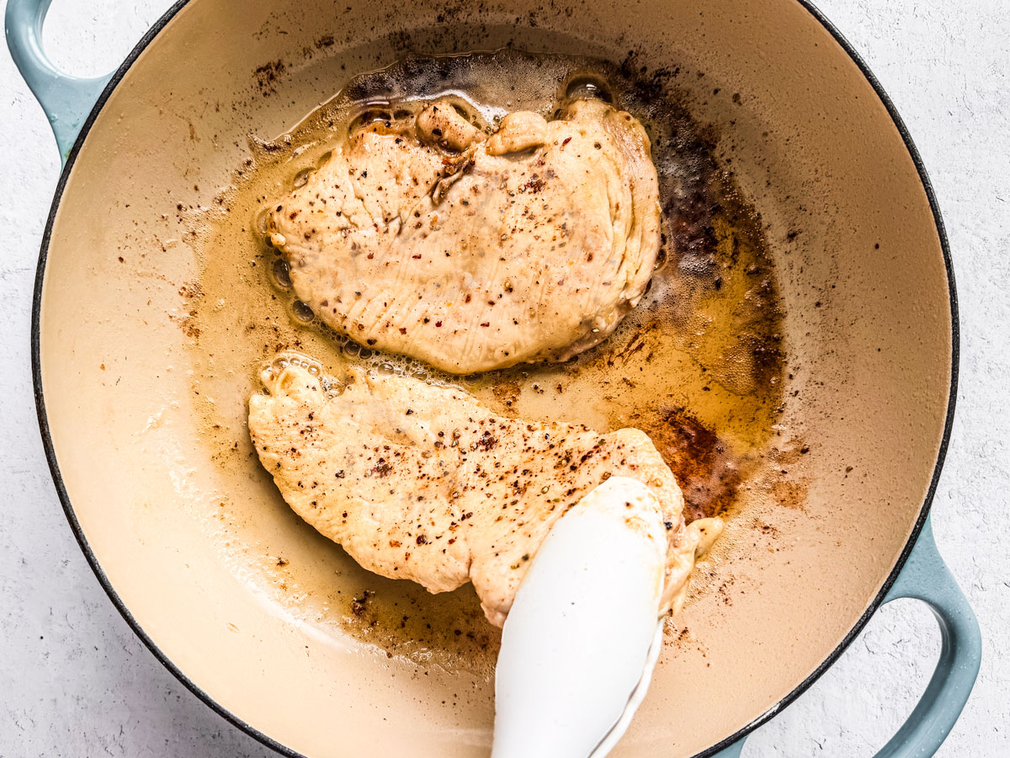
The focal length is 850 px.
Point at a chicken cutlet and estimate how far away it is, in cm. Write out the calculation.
Location: (446, 476)
Opposite edges: (252, 435), (709, 536)
Size in pixels = sqrt((709 - 252)**2 + (536 - 435)**2) = 468 px
True size ~ 15.0 cm
Depth = focal length * true size / size in pixels = 850 * 15.0 / 468 = 27.2 cm
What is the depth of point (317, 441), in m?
0.279
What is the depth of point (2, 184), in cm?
29.2
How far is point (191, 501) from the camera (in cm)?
28.6
